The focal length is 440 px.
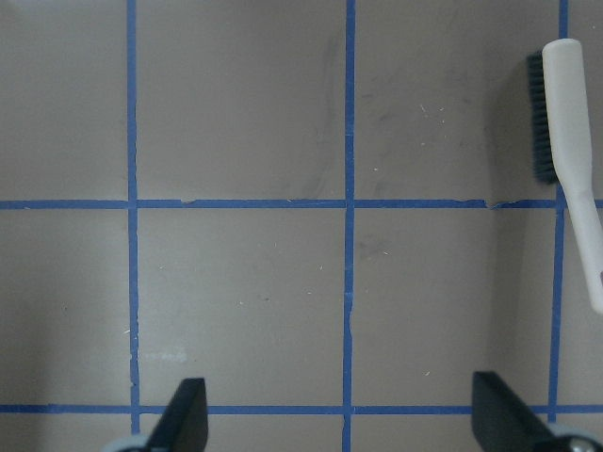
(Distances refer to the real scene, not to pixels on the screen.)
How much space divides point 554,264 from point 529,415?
17.19 inches

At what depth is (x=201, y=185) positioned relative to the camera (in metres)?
0.49

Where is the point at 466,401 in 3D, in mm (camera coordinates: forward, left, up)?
(501, -188, -200)

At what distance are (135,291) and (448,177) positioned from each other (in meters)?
0.38

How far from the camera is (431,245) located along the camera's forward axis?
491 mm

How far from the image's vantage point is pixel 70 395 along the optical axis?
0.50 meters

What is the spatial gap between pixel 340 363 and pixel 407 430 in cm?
11.1

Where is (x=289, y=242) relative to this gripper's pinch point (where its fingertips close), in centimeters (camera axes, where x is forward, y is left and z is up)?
(33.1, 2.7, 4.1)

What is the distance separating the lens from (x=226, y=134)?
484 mm

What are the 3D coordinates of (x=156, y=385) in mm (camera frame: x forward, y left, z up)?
(503, 168, -182)

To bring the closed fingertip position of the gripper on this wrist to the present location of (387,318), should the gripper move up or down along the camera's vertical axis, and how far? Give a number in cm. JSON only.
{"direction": "down", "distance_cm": 4.6}

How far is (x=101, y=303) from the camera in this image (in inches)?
19.57

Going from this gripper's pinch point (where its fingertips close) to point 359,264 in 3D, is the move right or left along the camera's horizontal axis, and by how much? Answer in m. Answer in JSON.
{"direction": "right", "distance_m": 0.052}

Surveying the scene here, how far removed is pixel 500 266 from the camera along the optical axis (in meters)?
0.49

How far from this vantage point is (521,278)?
492mm

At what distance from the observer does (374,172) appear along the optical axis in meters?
0.49

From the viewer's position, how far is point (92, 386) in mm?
503

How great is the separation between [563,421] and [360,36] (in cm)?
49.5

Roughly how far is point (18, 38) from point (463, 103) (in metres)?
0.49

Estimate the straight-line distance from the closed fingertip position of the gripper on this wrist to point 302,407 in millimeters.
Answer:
375

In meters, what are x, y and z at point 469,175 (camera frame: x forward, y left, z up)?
(0.485, -0.185, 0.058)

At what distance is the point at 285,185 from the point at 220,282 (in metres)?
0.13
